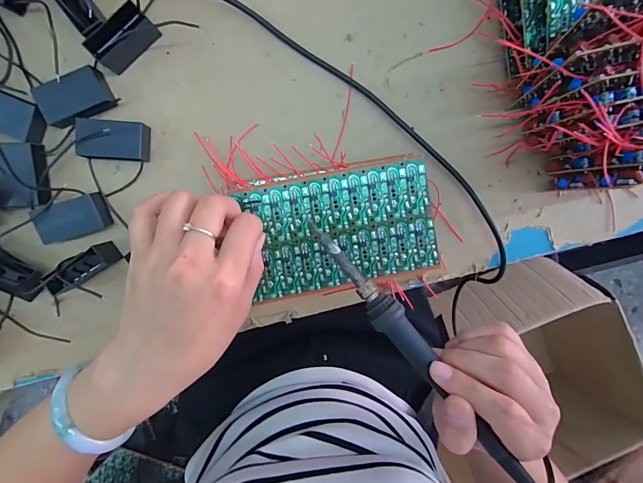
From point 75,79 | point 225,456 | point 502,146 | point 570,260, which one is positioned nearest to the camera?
point 75,79

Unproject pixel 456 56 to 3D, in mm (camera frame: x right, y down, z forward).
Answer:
(116, -159, 297)

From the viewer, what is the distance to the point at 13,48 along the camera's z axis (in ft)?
0.922

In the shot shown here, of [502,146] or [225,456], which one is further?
[225,456]

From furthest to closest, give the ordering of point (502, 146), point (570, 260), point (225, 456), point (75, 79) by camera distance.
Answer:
1. point (570, 260)
2. point (225, 456)
3. point (502, 146)
4. point (75, 79)

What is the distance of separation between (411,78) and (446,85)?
0.031 meters

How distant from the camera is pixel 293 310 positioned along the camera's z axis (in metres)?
0.322

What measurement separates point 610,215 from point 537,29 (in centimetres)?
18.4

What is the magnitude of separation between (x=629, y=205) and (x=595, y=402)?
2.993 ft

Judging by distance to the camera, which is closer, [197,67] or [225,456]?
[197,67]

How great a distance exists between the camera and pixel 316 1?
288 millimetres

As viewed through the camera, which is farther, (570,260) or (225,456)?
(570,260)

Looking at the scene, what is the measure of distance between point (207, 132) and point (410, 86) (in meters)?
0.177

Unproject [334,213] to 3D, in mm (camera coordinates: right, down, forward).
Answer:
(11, -23, 287)

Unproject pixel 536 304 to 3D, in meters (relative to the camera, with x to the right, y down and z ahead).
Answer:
(0.505, 0.147, 0.817)

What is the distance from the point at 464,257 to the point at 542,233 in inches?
3.06

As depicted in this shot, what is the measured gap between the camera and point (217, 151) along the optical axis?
0.297m

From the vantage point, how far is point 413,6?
0.290m

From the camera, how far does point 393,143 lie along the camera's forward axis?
30.4 centimetres

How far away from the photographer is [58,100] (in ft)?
0.891

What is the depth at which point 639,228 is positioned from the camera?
32.6cm

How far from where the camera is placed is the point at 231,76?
0.292 m

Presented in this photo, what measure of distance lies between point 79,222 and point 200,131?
0.118 meters
